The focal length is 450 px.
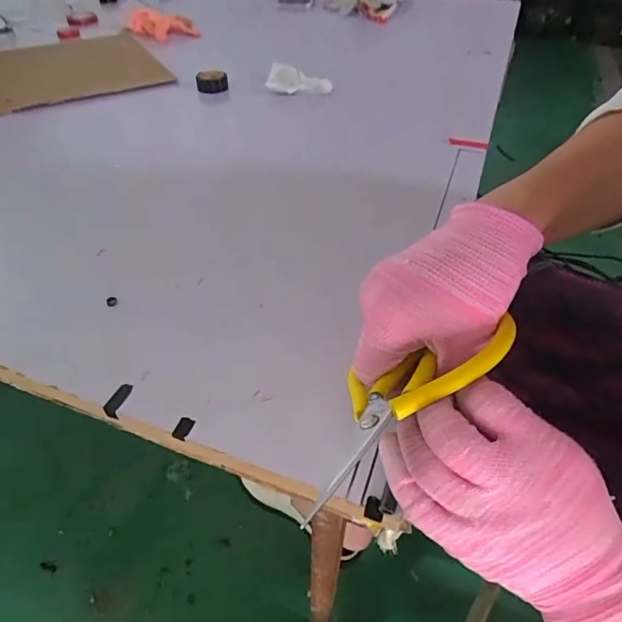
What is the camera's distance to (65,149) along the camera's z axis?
2.114 ft

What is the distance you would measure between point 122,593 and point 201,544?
5.97 inches

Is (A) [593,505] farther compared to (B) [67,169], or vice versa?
(B) [67,169]

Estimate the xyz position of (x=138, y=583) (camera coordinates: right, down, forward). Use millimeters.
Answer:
(-313, 493, 802)

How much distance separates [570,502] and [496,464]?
4.0 cm

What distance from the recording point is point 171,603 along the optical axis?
0.789m

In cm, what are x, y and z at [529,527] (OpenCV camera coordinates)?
(10.0, 9.9, 20.8)

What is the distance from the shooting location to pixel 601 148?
273 millimetres

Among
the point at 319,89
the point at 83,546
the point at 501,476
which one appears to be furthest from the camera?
the point at 83,546

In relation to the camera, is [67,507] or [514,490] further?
[67,507]

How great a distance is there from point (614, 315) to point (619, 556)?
28.3 centimetres

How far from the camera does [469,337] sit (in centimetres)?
24.2

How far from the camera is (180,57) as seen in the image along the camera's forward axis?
0.973 metres

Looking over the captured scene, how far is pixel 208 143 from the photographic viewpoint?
0.671 meters

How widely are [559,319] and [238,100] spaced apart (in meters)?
0.498

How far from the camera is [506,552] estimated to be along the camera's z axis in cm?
21.3

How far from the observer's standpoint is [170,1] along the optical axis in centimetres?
122.8

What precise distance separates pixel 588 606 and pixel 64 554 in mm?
916

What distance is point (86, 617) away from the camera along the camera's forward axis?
759 mm

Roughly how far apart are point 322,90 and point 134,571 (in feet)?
2.910

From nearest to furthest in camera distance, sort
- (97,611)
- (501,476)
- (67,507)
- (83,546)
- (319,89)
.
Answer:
(501,476), (319,89), (97,611), (83,546), (67,507)

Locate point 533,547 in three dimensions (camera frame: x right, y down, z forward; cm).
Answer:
(10.3, 11.0, 21.2)

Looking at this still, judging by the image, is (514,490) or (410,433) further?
(410,433)
